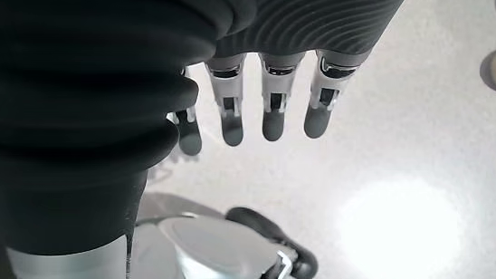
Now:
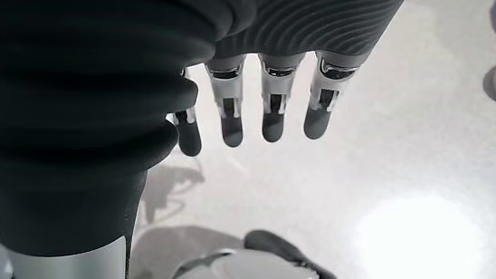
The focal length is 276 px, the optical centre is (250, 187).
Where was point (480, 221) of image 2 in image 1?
[461, 209]
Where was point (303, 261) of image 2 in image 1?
[283, 239]
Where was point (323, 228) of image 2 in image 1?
[306, 208]
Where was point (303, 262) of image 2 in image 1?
[283, 240]
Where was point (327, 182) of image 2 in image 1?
[313, 161]
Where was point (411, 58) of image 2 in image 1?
[410, 36]
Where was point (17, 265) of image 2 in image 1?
on the gripper
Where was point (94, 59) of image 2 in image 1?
on the gripper
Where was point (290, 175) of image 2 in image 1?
[277, 152]
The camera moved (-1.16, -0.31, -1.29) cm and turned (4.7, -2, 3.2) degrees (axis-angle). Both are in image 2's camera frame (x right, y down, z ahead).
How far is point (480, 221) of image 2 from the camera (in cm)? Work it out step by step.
Same point in image 1: (461, 209)
Lens distortion: small
Without the rotation = (461, 209) rotated by (-4.7, 2, -3.2) degrees = (480, 220)
Shift in y = 220 - 221 = -1 px, too small to triangulate
Depth by eye ~ 44.6 cm
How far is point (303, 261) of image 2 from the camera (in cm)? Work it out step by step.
Same point in image 1: (283, 239)
Lens distortion: small
Without the rotation = (283, 239) rotated by (-4.7, 2, -3.2) degrees = (297, 261)
Shift in x = 297 - 303 = -6 px, too small to triangulate
Depth by eye ~ 48.7 cm
